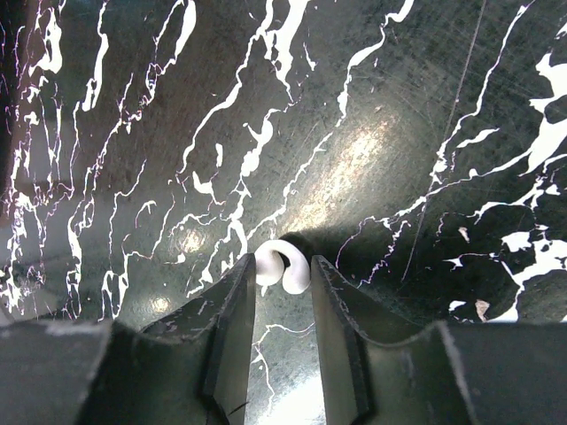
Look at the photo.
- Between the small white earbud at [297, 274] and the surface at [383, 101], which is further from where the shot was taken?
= small white earbud at [297, 274]
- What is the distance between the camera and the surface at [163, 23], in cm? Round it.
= 18
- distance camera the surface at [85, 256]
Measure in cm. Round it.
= 26
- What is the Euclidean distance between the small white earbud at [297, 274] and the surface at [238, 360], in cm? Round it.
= 6
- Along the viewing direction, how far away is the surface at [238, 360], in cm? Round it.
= 9
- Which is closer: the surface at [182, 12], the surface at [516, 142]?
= surface at [516, 142]
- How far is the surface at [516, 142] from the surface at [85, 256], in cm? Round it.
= 28
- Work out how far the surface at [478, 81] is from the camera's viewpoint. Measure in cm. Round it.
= 11
